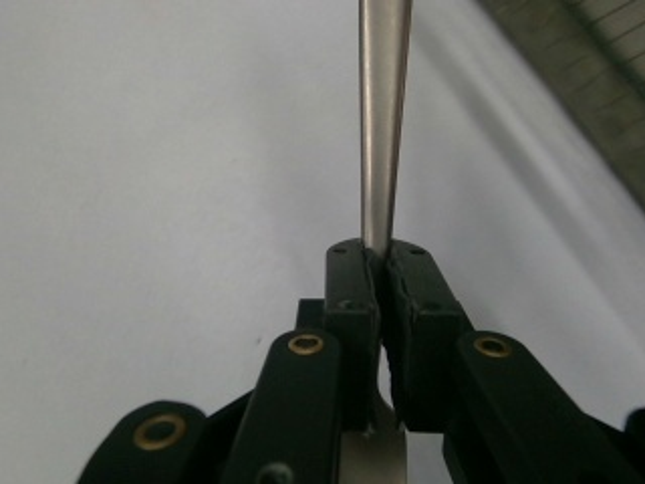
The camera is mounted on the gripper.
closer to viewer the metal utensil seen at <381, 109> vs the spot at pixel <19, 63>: the metal utensil seen at <381, 109>
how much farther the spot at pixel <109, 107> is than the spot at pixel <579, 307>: 2cm
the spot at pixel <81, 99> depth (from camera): 17cm
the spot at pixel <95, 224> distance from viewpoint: 16cm
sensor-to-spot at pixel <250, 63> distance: 17cm
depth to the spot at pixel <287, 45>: 17cm
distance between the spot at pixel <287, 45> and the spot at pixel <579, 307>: 14cm
